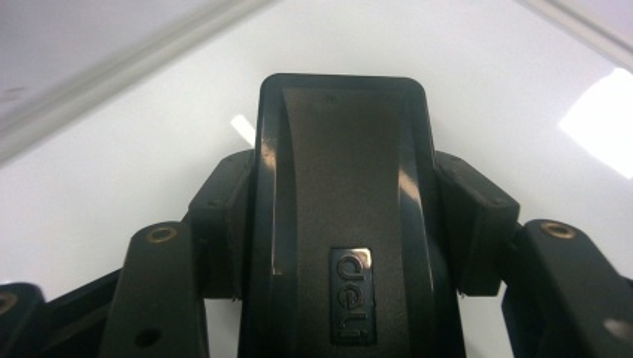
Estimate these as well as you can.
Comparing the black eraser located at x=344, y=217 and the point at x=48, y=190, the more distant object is the point at x=48, y=190.
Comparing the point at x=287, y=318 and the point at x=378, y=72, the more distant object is the point at x=378, y=72.
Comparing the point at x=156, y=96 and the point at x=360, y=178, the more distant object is the point at x=156, y=96.
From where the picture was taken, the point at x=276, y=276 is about 0.07 m away.
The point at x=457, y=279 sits 0.07 m from the camera.
